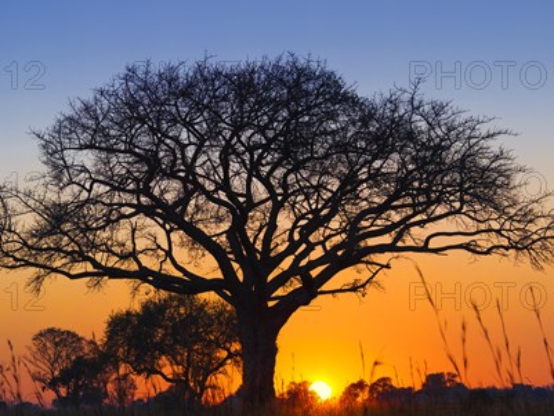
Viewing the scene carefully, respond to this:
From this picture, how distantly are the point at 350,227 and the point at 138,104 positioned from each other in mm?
6503

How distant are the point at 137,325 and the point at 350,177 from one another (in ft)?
73.6

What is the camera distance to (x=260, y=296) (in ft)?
81.1

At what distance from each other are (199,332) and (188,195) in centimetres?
1926

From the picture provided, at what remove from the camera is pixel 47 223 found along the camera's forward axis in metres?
23.9

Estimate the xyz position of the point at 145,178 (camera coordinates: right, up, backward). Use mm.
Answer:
(-3420, 756, -23578)

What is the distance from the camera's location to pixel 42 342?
5566 cm

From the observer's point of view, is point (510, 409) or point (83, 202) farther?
point (83, 202)

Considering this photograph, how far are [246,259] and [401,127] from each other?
5521 millimetres

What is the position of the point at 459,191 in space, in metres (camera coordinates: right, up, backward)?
(4.84, 0.44, -24.12)

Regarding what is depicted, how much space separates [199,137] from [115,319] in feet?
77.8

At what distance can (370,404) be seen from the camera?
9148 mm

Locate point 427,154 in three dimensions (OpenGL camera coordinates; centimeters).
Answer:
(397, 142, -2393)

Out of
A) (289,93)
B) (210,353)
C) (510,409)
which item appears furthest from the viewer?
(210,353)

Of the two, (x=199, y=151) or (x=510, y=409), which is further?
(x=199, y=151)

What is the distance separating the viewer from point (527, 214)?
24.7 metres

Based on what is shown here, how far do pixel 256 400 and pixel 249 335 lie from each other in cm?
1533

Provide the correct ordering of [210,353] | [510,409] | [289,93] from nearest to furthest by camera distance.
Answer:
[510,409]
[289,93]
[210,353]

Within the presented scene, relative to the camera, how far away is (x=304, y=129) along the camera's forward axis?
23.0 meters

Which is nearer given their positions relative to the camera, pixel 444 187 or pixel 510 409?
pixel 510 409

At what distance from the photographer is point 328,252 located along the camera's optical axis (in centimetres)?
2448

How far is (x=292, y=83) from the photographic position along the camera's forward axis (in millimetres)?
22672

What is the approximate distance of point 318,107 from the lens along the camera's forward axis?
23.0m
